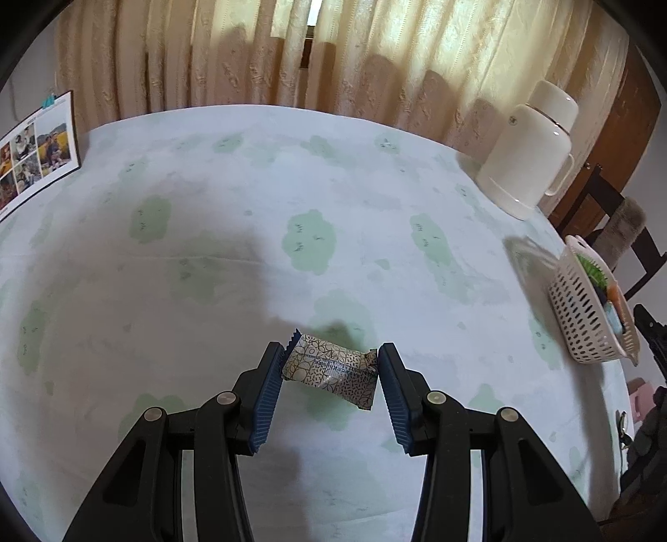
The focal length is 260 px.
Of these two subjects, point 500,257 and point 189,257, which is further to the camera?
point 500,257

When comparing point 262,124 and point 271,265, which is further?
point 262,124

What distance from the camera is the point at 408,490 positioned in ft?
0.350

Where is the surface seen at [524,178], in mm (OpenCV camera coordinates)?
(303, -165, 294)

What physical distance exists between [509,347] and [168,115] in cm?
53.7

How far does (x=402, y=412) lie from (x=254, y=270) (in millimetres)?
141

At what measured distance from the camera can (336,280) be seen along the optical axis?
18.8 centimetres

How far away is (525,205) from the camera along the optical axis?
12.73 inches

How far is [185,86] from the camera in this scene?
0.515 m

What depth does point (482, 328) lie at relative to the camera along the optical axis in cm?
18.7

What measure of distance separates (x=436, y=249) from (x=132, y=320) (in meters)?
0.263

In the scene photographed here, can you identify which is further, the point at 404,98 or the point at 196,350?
the point at 404,98

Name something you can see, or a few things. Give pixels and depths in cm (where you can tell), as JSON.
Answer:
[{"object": "small snack packet", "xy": [334, 371], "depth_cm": 11.9}, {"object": "white slotted basket", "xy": [584, 317]}, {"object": "green-patterned tablecloth", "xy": [209, 250], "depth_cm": 18.0}, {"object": "photo calendar", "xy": [38, 146]}]

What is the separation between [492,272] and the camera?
23.5 centimetres

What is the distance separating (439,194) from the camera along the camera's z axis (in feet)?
1.010

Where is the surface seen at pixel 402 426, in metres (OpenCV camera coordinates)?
(0.023, 0.047, 0.072)

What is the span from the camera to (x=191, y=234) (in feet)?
0.613
